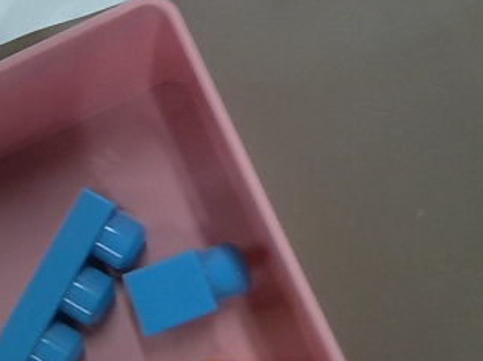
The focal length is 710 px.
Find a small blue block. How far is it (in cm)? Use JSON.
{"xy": [179, 289], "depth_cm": 34.4}
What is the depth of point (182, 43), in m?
0.292
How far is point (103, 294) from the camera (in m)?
0.359
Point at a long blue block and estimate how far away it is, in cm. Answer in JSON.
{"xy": [93, 226], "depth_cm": 35.4}
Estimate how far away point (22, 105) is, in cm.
34.0
